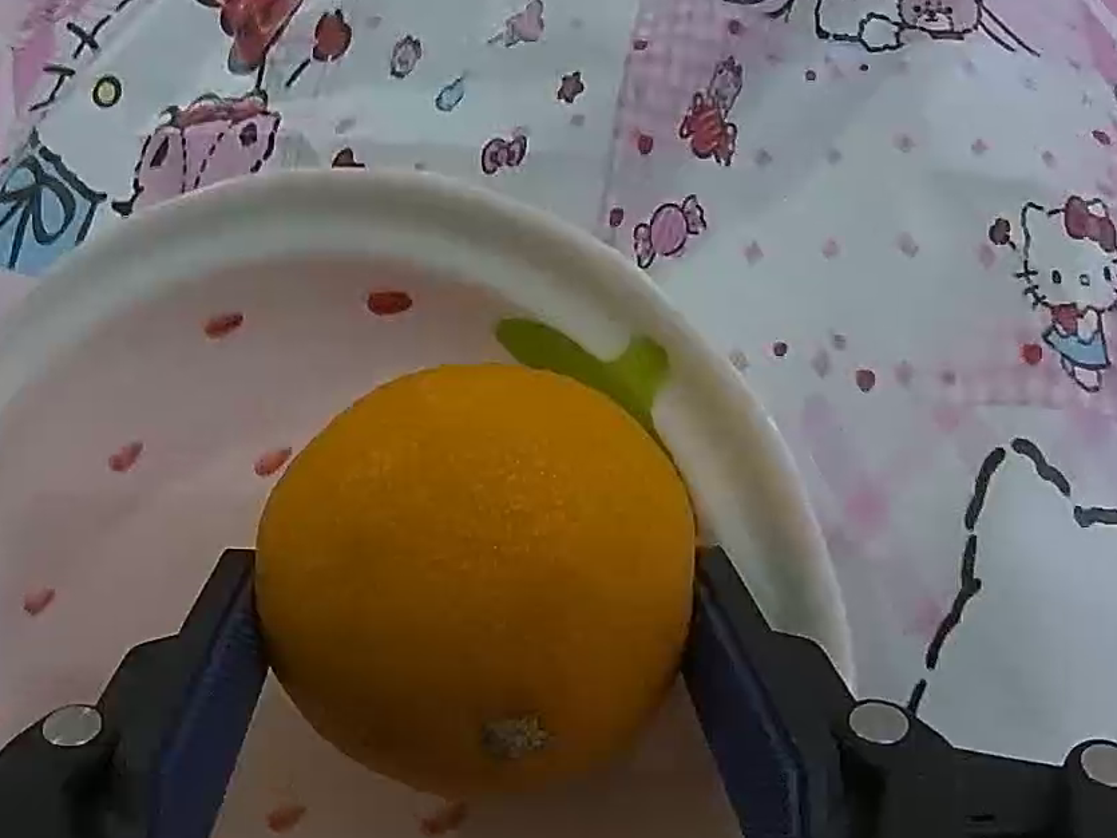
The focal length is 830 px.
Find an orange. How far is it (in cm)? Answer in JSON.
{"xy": [476, 554], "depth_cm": 9.3}
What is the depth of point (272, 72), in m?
0.20
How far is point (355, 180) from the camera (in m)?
0.16
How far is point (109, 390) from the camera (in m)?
0.17
